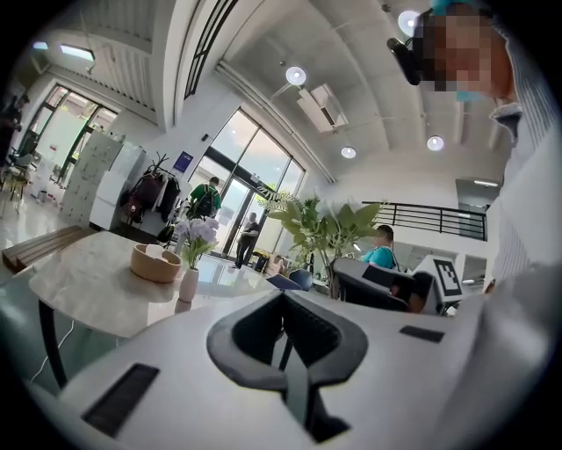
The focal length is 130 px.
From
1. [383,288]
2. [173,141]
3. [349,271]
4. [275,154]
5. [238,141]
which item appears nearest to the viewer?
[383,288]

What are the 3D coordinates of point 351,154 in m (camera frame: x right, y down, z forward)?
(2.582, -2.585, 4.177)

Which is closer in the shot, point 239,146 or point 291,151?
point 239,146

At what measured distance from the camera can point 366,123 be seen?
3.704 metres

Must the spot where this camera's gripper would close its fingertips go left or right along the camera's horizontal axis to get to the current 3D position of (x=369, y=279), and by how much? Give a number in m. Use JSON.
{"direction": "right", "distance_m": 0.103}

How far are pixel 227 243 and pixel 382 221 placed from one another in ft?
16.871

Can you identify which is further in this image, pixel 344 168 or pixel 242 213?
pixel 344 168

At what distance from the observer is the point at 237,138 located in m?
3.589

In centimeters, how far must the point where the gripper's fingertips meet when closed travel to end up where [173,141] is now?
387.8

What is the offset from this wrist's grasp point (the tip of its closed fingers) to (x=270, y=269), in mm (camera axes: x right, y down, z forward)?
(-371, 1429, 4167)

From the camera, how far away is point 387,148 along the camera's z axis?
4185mm

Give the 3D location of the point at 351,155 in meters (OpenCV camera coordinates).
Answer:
(2.596, -2.567, 4.210)

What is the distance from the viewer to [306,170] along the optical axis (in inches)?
212.55

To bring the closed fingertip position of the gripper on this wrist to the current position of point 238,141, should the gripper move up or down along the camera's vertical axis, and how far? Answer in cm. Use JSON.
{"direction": "up", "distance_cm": 263.5}

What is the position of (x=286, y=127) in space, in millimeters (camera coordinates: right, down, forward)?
(200, -3367, 3997)

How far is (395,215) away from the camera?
3.645m

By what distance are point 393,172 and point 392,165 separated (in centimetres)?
34.8

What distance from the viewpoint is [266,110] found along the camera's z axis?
11.503ft

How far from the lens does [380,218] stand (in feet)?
13.089

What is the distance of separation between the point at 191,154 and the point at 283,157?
129.80 inches

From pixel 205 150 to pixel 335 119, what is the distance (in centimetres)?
366.0

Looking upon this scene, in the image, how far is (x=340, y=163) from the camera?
5.803 metres

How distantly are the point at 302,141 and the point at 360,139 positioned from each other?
258.1 centimetres

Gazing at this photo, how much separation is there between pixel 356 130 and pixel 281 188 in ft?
12.739

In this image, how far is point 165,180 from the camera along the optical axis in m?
2.107

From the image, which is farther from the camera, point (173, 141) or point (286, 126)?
point (286, 126)

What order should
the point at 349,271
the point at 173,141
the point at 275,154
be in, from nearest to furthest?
the point at 349,271 → the point at 173,141 → the point at 275,154
